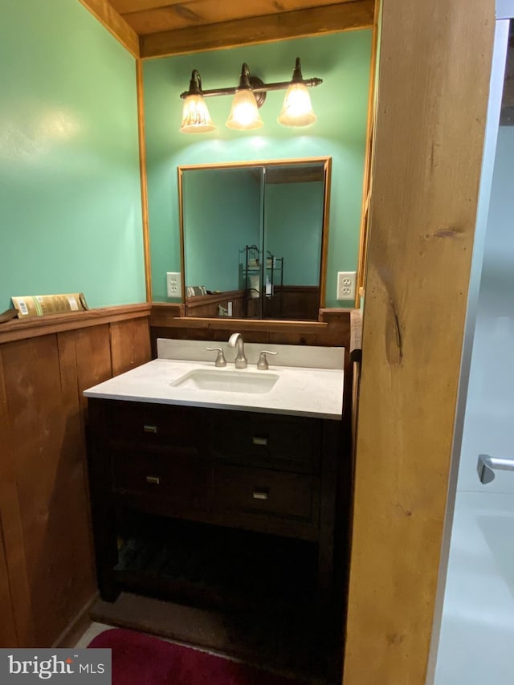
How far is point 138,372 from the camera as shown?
1.49 meters

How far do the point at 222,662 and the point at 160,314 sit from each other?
4.48 ft

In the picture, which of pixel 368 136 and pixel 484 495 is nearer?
pixel 484 495

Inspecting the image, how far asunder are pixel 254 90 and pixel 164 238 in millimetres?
716

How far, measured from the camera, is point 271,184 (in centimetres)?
148

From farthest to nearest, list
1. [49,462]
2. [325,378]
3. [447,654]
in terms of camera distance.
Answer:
[325,378] > [49,462] > [447,654]

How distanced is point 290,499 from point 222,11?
181 centimetres

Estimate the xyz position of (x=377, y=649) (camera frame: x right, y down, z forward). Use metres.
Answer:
(0.25, 0.63, 0.72)

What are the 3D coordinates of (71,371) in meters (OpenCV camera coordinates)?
(-0.65, 0.10, 1.23)

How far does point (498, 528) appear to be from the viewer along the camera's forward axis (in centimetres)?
113

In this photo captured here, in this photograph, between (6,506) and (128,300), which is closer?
(6,506)

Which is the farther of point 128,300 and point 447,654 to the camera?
point 128,300

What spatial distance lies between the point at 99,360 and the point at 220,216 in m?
0.83

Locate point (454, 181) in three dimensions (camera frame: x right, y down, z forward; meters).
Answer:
(0.31, -0.25, 0.55)

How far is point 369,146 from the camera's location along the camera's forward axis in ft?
4.21

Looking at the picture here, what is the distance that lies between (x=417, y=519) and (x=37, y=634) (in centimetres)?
127

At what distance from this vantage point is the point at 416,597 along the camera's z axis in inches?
26.9

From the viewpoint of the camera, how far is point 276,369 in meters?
1.55

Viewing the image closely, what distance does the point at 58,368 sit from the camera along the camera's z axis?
3.86 ft

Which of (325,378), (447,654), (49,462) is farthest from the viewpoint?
(325,378)

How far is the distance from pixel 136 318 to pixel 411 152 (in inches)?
52.0

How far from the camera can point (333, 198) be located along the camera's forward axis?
4.76 feet

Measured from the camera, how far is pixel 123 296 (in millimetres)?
1525
